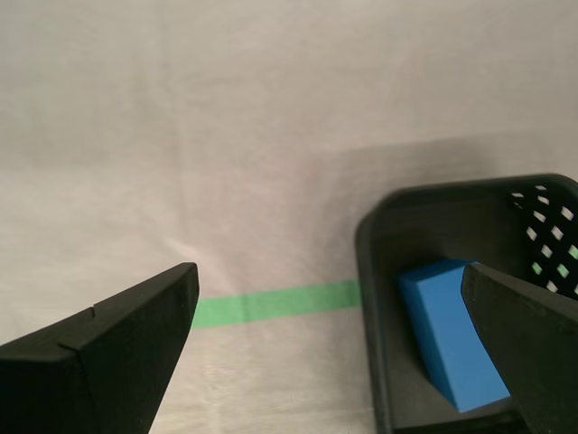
<question>Give me the range from the camera to pixel <386, 182>. Use inches. Reply in plain English.</question>
<answer>From the viewpoint of this photo, pixel <386, 182> is 10.0 in away.</answer>
<question>Guess how far pixel <42, 312> is from the lens. Use inches. Reply in plain English.</question>
<answer>Looking through the camera, pixel <42, 312> is about 9.3 in away.</answer>
<question>How far back from the lens is pixel <288, 247>? Use inches. Reply in plain English.</question>
<answer>Pixel <288, 247> sits 9.8 in from the camera.</answer>
